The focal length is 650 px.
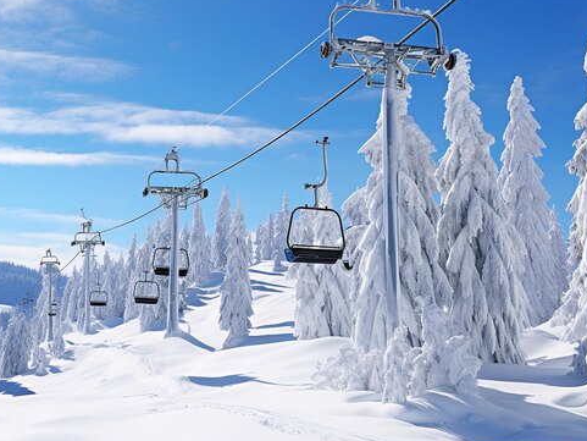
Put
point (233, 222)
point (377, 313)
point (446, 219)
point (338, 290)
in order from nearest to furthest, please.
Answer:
point (377, 313) → point (446, 219) → point (338, 290) → point (233, 222)

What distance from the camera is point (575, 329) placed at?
18.4 m

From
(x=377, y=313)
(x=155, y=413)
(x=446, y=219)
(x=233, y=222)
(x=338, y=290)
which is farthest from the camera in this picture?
(x=233, y=222)

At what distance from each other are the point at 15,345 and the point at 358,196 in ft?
192

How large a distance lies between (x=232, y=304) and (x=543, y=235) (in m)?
25.2

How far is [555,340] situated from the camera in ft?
118

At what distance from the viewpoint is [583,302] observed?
20.0m

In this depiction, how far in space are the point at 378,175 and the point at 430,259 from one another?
444 cm

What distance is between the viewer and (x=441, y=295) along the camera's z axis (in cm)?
2854

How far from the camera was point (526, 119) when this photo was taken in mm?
47661

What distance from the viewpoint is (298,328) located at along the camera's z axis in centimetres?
4552

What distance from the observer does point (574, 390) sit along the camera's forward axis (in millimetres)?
19988

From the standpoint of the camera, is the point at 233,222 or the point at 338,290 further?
the point at 233,222

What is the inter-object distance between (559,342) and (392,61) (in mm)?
26075

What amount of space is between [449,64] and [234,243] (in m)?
43.3

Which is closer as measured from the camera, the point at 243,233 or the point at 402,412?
the point at 402,412

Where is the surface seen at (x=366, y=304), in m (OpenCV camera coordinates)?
(2.83, 3.25, 25.07)

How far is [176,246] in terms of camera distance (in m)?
37.4

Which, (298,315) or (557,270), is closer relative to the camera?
(298,315)

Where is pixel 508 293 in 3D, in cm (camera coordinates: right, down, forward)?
(963, 328, 2911)

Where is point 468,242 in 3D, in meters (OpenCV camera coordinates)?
(7.77, 0.98, 28.91)

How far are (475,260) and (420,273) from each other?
3782 mm

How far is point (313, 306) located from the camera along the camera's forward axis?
44.8 metres
